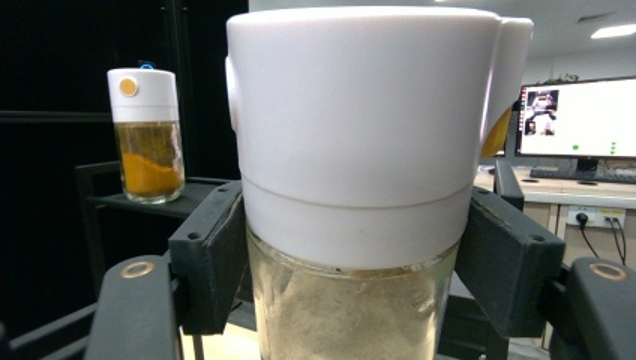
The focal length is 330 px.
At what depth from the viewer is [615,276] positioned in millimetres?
65

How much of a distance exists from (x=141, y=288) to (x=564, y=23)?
15.440 feet

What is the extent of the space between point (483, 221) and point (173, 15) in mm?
1480

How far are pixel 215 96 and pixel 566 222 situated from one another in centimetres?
156.5

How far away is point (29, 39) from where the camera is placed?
3.218ft

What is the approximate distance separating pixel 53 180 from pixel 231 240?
1279 millimetres

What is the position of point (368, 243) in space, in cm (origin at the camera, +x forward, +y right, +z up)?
(6.7, 1.0, -1.3)

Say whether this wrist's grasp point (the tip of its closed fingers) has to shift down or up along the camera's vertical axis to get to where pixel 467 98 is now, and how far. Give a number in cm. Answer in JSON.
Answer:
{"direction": "up", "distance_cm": 2.2}

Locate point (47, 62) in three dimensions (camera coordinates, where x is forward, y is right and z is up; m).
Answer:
(1.026, -0.857, 0.373)

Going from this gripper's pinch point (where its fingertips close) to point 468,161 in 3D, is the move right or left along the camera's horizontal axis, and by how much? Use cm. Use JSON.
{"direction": "right", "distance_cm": 2.4}

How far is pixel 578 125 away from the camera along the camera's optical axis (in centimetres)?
176.8

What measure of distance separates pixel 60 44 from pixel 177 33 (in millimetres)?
385

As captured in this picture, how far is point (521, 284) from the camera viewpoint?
0.237 ft

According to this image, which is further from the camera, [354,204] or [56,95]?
[56,95]

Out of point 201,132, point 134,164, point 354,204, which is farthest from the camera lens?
point 201,132

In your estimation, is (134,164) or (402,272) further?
(134,164)

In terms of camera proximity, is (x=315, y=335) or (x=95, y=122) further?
(x=95, y=122)

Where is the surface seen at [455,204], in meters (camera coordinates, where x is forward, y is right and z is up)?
(0.073, 0.031, -0.006)

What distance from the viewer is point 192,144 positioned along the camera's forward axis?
1.388 m

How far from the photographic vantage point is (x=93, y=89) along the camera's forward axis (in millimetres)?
1162

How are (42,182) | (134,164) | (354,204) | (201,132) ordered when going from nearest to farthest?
(354,204)
(134,164)
(42,182)
(201,132)

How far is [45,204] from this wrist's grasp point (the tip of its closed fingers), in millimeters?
1269

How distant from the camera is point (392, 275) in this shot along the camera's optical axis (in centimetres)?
7.0

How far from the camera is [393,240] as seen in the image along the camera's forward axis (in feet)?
0.222

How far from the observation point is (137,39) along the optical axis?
124.0 centimetres

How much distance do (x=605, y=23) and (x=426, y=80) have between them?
4.770 m

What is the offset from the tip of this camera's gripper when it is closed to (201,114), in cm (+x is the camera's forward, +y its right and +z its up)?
(125.6, -49.6, 28.0)
